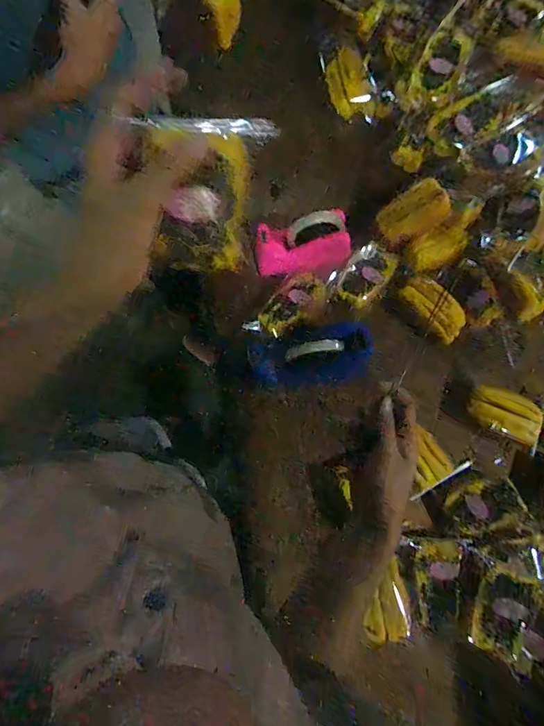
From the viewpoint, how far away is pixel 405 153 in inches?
29.19

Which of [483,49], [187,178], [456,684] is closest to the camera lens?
[187,178]

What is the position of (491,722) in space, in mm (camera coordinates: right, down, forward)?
(266, 435, 531)

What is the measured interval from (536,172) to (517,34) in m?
0.288

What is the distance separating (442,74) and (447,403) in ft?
1.748

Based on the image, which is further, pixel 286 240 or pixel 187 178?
pixel 286 240

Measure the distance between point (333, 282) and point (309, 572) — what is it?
43.3 cm

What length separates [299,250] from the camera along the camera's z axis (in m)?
0.692

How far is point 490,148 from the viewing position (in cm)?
68.3

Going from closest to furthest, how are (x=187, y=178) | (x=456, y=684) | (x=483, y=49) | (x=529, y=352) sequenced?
1. (x=187, y=178)
2. (x=456, y=684)
3. (x=529, y=352)
4. (x=483, y=49)

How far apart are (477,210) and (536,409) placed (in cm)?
31.2

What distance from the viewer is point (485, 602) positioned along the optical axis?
22.09 inches

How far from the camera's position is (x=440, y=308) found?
2.246 ft

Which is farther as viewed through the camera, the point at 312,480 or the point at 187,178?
the point at 312,480

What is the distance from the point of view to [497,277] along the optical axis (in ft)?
2.212

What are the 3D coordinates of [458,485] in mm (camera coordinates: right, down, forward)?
(266, 175, 626)

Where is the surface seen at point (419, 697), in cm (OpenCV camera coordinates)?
(18.8, 42.7, 55.9)

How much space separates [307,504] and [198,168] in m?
0.492

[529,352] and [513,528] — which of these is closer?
[513,528]

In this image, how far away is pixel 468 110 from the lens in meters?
0.713

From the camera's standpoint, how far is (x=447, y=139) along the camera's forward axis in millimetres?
716

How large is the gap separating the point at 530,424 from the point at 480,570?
8.51 inches

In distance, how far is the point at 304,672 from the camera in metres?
0.575
